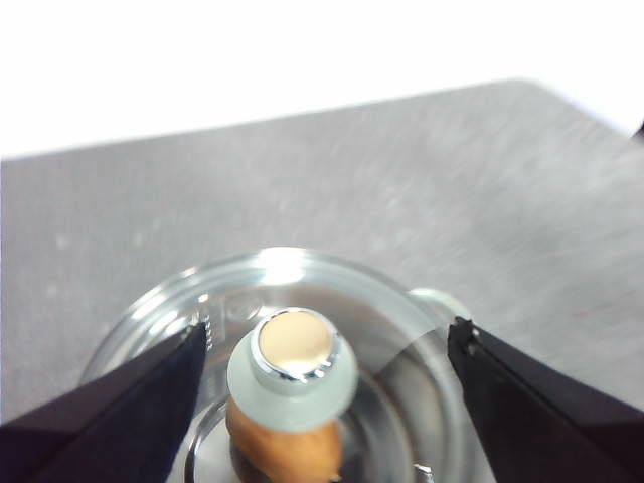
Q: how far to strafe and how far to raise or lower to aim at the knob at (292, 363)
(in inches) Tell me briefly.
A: About 0.7 inches to the left and 2.5 inches down.
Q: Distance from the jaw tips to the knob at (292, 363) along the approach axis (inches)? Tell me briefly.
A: Still 3.0 inches.
